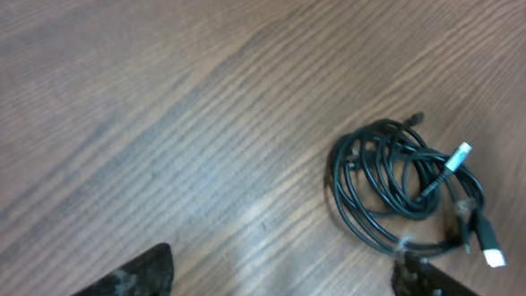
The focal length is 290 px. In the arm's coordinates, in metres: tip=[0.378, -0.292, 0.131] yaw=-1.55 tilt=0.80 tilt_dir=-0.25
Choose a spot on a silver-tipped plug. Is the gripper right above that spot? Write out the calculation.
Silver-tipped plug: pixel (459, 157)
Spot straight below the gripper: (238, 254)
Offset right in the image ≈ 0.189 m
Offset up in the image ≈ 0.083 m
Image right, in the arm's axes = (cos(yaw), sin(yaw)) = (cos(-1.55), sin(-1.55)) = (0.021, -1.000)
Image up, in the arm's axes = (-sin(yaw), cos(yaw)) = (1.000, 0.021)
Move = offset right × image right + offset up × image up = 0.189 × (0.021, -1.000) + 0.083 × (1.000, 0.021) = (0.087, -0.187) m
Target = tip + move = (0.378, -0.292) + (0.087, -0.187) = (0.465, -0.479) m
Length of the move = √(0.087² + (-0.187)²) = 0.206 m
Lined up (within 0.02 m)? 0.206 ≥ 0.02, so no
